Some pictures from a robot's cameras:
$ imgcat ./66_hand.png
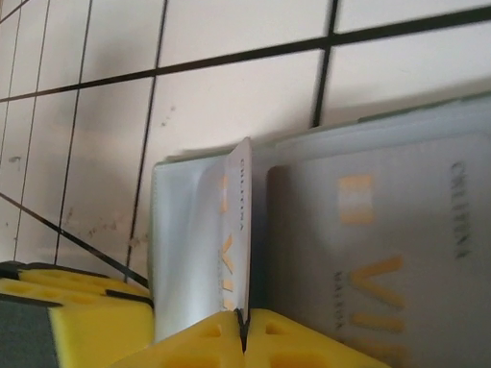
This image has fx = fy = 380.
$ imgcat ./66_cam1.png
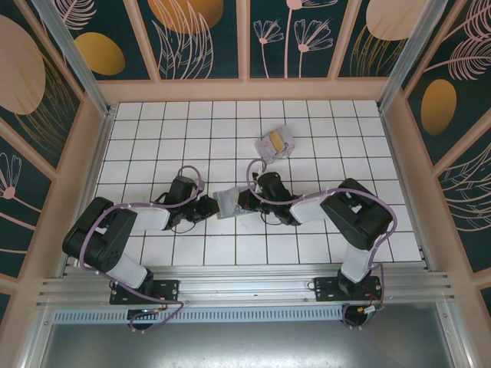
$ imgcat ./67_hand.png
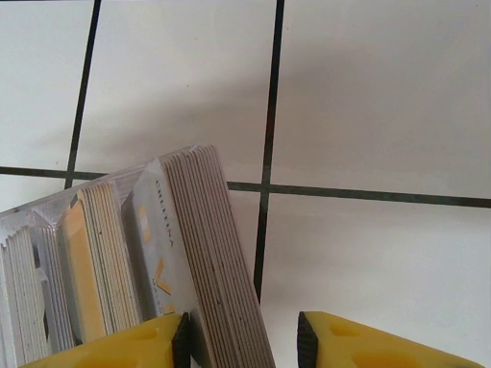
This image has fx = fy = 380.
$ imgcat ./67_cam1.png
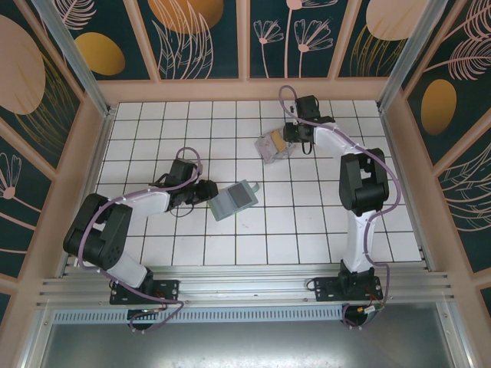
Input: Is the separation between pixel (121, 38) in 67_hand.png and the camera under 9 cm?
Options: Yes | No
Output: No
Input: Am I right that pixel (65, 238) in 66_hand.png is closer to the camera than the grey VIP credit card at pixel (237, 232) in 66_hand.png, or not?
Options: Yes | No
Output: No
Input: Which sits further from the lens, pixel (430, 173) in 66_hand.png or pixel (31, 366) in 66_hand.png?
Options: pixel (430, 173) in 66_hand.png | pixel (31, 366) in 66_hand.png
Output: pixel (31, 366) in 66_hand.png
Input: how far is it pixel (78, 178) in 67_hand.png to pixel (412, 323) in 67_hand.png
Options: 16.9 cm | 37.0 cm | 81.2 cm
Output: 16.9 cm
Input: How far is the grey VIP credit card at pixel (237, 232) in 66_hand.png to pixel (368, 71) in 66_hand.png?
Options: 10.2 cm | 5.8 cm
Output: 5.8 cm
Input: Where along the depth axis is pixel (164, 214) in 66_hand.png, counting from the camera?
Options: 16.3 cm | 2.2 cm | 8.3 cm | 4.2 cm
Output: 16.3 cm
